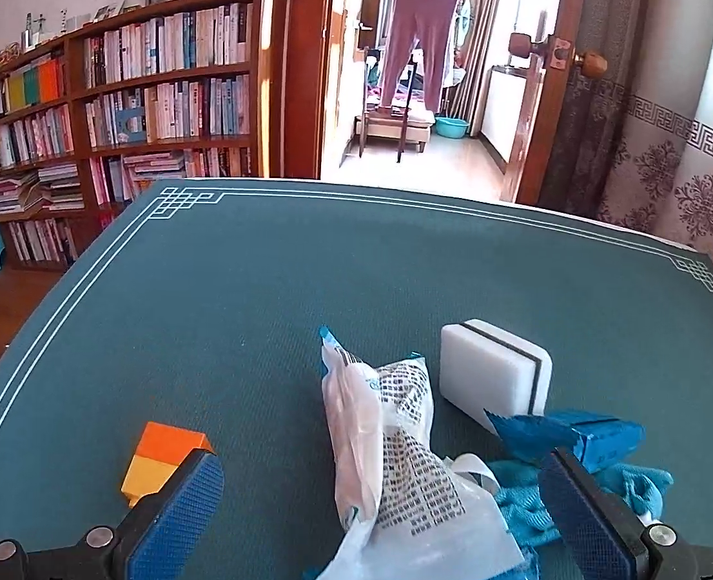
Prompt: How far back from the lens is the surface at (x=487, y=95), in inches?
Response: about 147.8 inches

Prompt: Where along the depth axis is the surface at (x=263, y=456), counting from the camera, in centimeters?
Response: about 18.8 centimeters

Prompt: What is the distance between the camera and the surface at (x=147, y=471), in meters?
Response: about 0.144 meters

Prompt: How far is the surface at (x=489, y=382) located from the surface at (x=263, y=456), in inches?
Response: about 4.8 inches

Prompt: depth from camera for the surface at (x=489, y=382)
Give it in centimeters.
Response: about 18.6 centimeters

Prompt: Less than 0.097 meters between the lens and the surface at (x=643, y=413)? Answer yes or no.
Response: no

